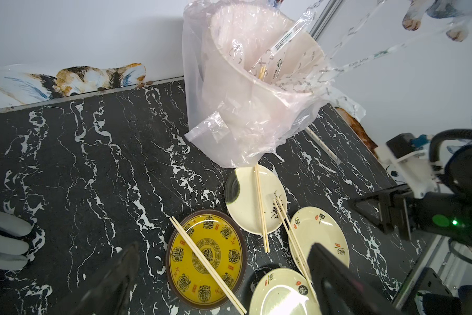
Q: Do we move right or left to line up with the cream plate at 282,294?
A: Right.
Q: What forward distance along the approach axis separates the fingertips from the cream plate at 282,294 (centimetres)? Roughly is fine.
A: Roughly 12 cm.
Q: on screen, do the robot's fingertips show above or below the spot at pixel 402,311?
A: Above.
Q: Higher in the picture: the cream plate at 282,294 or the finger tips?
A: The finger tips.
